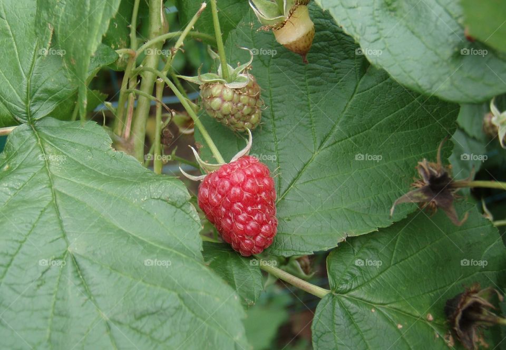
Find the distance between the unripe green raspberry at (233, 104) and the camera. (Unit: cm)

About 18.4 cm

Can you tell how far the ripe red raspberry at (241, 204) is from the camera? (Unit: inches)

About 7.0 in

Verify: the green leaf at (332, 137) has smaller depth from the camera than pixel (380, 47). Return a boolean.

False

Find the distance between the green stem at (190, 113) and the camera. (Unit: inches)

About 7.3 in

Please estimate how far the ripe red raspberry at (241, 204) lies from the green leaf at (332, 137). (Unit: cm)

About 3.5 cm

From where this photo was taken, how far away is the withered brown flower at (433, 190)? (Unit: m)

About 0.178 m

